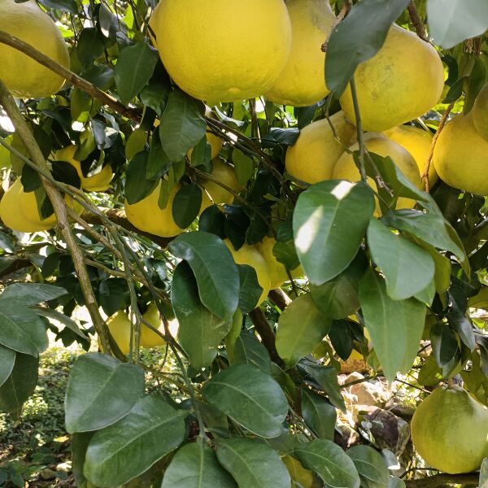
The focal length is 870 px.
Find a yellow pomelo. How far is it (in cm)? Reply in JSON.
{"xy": [396, 82], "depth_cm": 113.9}
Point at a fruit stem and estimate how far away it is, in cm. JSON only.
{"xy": [359, 128], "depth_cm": 96.5}
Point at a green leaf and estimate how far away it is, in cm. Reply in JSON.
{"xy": [391, 324], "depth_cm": 85.5}
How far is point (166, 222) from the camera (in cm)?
159.7
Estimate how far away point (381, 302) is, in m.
0.86
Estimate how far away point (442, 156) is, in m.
1.33
